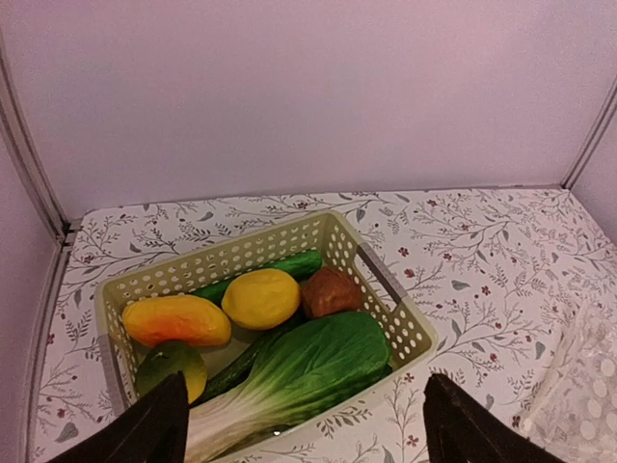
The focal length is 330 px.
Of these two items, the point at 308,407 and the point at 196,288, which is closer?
the point at 308,407

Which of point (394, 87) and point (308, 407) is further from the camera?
point (394, 87)

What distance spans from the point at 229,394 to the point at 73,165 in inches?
15.73

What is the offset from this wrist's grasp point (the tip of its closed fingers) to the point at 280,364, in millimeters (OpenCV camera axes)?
(-24, 72, 187)

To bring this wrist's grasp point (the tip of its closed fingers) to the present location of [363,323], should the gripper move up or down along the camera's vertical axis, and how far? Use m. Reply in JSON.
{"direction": "down", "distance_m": 0.041}

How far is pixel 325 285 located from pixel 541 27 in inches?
22.16

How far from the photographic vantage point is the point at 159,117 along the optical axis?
40.0cm

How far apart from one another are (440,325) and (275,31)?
1.406 ft

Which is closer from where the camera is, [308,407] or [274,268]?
[308,407]

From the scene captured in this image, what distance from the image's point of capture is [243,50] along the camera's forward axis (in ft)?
1.199

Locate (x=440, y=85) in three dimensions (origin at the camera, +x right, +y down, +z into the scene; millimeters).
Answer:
(211, -223, 455)

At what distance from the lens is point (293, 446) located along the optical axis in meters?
0.280

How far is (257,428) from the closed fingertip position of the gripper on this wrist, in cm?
21.1

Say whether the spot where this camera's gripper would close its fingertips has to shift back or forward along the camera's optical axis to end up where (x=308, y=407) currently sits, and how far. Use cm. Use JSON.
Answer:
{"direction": "forward", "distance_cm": 16.9}

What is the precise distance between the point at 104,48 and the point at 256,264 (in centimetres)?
33.4

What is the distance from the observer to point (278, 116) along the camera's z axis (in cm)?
44.5

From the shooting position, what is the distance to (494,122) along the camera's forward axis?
1.736 ft

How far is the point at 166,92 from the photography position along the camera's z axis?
377mm

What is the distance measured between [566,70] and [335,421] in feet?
2.404

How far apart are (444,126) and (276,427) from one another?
1.687 feet

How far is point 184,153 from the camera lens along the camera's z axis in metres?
0.451

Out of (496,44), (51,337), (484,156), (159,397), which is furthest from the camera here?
(484,156)

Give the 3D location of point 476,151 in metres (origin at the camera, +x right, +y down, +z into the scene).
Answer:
(0.335, -0.148, 0.574)

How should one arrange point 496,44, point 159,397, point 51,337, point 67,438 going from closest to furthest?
point 159,397 → point 67,438 → point 51,337 → point 496,44

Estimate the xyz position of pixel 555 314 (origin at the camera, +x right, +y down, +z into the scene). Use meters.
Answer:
(0.402, 0.141, 0.411)

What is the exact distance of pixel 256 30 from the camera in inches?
13.78

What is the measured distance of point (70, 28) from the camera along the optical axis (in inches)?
10.85
